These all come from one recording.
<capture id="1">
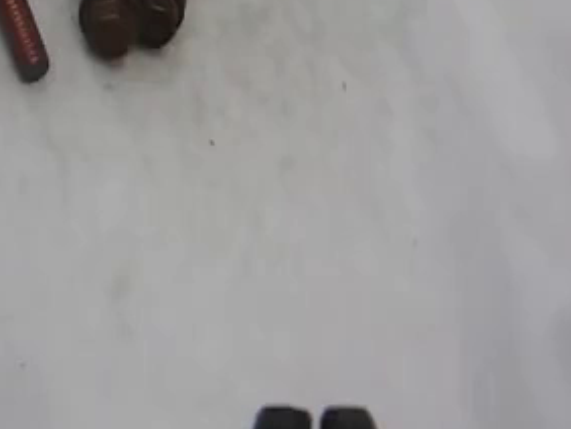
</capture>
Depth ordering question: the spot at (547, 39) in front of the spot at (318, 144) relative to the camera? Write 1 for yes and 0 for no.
0
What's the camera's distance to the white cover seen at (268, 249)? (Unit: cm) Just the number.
27.2
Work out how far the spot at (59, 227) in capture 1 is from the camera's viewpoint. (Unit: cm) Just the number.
23.9
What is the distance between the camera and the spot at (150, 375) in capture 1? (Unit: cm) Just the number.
22.7
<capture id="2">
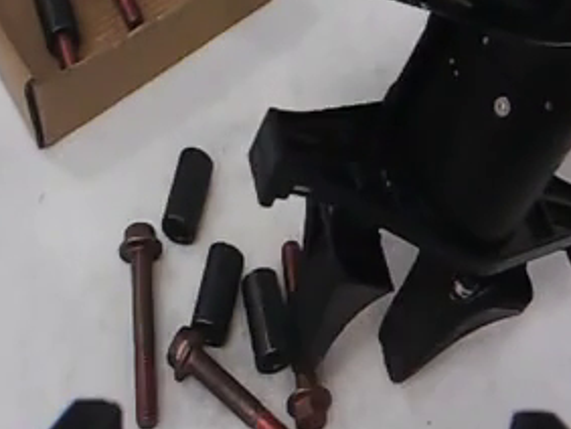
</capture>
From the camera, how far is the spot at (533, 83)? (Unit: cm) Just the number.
25.2
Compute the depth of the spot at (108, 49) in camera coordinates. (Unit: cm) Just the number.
41.6
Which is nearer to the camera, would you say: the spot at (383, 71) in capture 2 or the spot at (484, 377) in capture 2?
spot at (484, 377) in capture 2
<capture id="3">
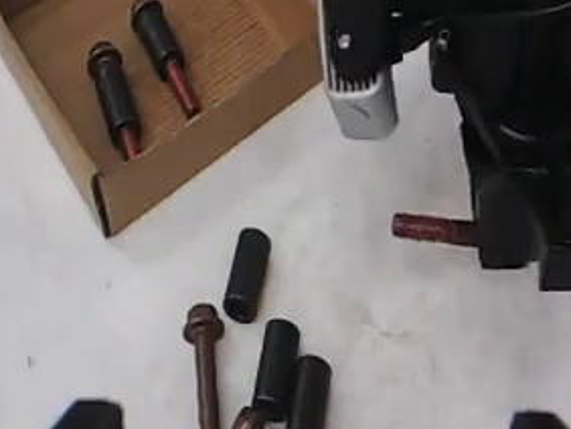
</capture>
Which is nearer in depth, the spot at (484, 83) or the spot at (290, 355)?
spot at (484, 83)
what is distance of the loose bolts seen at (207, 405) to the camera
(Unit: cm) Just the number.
39.6
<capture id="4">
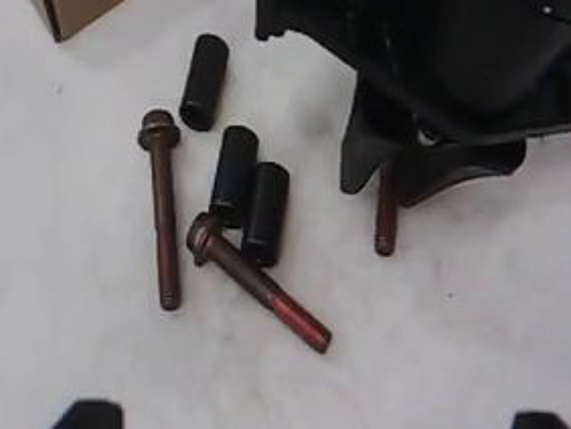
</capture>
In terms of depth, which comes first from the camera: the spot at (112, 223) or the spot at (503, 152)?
spot at (503, 152)
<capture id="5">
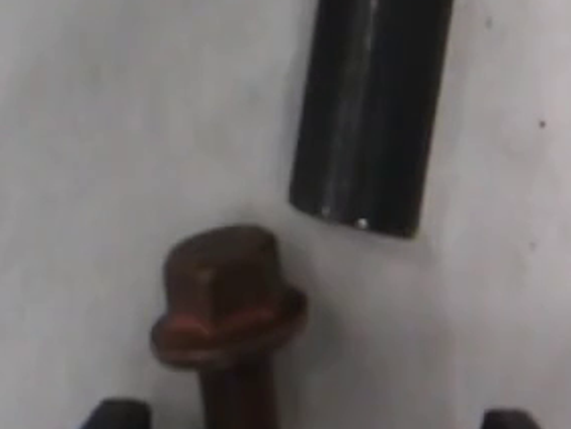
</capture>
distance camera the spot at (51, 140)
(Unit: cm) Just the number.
11.9
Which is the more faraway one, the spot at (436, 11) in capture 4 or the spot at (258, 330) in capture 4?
spot at (258, 330) in capture 4
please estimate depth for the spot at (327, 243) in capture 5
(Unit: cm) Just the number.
12.8
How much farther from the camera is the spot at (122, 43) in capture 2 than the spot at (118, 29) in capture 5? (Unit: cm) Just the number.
30.2
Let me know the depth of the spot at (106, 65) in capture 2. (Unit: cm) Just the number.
42.2
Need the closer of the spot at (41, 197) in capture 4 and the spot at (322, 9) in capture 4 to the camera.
spot at (322, 9) in capture 4
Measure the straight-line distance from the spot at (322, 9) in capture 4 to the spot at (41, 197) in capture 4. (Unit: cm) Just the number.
16.2
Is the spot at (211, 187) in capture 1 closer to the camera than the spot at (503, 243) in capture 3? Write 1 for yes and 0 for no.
1
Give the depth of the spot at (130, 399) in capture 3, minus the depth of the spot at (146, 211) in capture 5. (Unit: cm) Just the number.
28.5
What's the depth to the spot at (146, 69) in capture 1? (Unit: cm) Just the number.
28.5
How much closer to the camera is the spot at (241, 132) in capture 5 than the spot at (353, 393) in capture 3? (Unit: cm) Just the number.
27.9
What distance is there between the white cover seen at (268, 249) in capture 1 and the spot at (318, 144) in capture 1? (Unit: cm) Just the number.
5.3
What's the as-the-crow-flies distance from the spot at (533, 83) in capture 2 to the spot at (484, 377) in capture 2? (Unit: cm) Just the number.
16.2
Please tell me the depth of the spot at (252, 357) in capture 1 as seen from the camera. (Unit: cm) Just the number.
24.8
